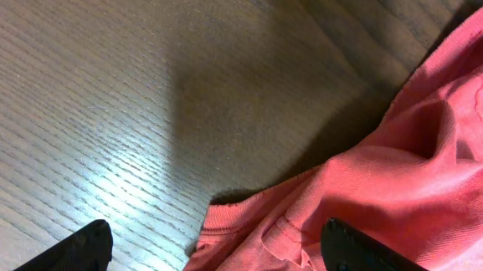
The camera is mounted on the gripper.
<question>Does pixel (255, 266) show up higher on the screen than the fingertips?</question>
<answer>no</answer>
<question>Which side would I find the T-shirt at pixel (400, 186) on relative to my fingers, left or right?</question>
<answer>right</answer>
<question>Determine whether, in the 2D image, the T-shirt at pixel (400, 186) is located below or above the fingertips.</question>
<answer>above</answer>
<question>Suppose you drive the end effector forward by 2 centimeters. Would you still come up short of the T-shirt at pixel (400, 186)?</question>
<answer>yes</answer>
